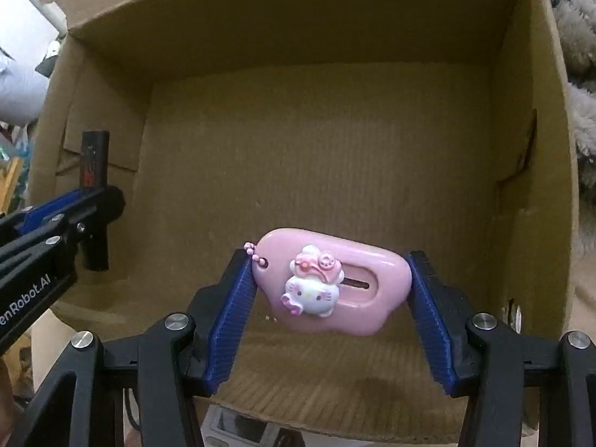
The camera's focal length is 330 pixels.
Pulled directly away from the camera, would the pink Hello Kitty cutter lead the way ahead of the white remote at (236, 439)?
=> no
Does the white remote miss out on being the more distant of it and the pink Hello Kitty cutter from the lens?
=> no
